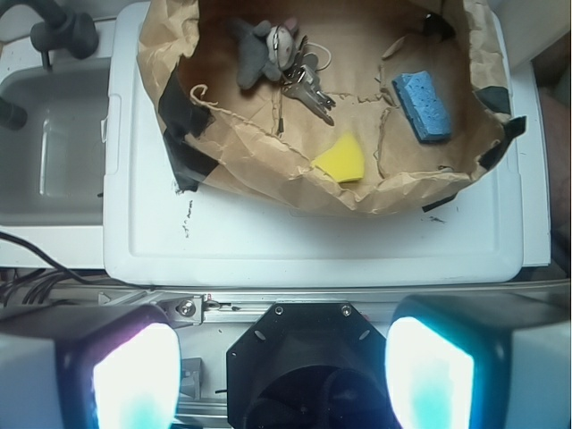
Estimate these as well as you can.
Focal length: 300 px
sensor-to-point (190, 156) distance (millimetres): 199
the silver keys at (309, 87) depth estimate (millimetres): 280
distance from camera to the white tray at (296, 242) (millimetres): 282
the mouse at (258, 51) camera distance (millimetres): 254
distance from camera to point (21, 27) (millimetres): 305
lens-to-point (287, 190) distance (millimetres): 175
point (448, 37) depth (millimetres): 255
